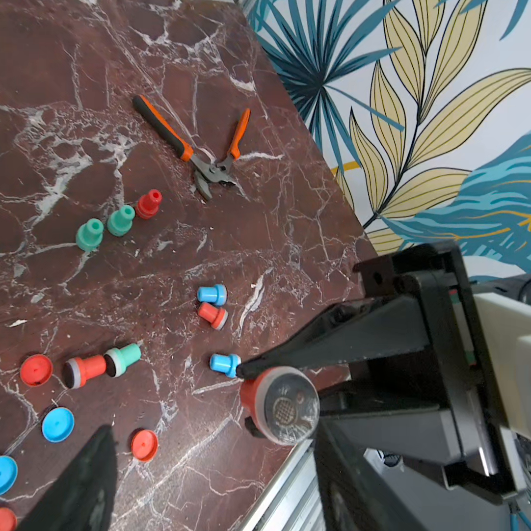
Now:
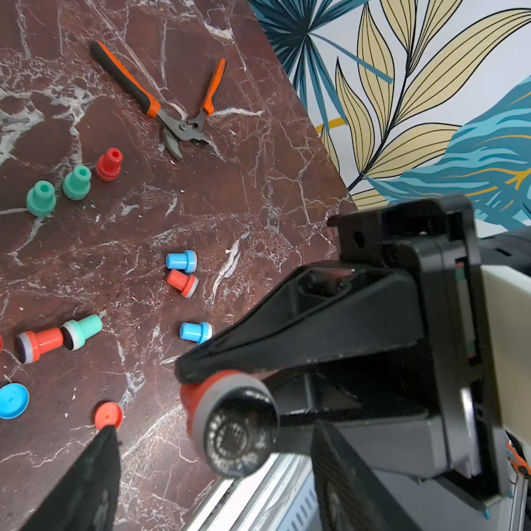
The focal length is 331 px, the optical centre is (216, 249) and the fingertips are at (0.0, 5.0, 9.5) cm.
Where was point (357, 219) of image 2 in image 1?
[376, 262]
